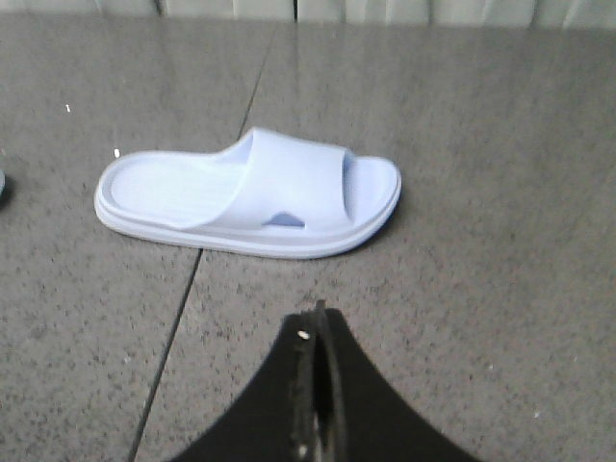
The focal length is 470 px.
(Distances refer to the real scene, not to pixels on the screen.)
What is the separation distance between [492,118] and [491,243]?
179mm

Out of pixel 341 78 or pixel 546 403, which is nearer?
pixel 546 403

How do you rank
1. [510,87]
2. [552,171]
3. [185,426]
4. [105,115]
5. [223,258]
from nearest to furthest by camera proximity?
1. [185,426]
2. [223,258]
3. [552,171]
4. [105,115]
5. [510,87]

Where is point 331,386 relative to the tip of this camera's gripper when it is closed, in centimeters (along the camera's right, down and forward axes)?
(0.2, -0.4, -3.6)

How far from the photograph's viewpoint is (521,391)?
282 mm

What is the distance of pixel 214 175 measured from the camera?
0.392m

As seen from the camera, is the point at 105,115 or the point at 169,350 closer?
the point at 169,350

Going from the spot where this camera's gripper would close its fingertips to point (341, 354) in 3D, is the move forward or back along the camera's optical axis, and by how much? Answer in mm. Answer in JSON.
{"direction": "back", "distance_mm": 27}

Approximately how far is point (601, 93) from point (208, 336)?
0.491m

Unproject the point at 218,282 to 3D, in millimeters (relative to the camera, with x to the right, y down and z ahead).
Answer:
(-63, 45, 341)

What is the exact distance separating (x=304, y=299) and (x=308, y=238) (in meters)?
0.045

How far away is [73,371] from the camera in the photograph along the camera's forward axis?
0.294 m

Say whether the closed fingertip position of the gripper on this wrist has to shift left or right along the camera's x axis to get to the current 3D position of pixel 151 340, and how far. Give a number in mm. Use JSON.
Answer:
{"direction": "left", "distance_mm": 102}

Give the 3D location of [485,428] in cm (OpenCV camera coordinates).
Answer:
(10.1, 11.7, 26.7)

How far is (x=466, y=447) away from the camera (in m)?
0.261

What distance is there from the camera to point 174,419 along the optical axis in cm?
27.3

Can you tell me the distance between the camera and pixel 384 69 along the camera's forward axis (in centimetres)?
57.1

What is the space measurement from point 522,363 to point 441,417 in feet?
0.215

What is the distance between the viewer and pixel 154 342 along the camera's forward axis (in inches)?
12.12

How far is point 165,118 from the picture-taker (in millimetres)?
492

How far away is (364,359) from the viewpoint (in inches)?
3.50

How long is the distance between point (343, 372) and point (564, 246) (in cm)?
33.7

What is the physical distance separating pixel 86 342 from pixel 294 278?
0.142 m

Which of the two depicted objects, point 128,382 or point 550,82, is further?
point 550,82

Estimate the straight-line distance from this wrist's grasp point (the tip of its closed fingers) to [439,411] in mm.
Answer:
191

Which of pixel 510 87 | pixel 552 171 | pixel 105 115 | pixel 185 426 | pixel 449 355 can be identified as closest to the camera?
pixel 185 426

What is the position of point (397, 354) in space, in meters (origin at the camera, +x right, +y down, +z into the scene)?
(0.058, 0.085, 0.299)
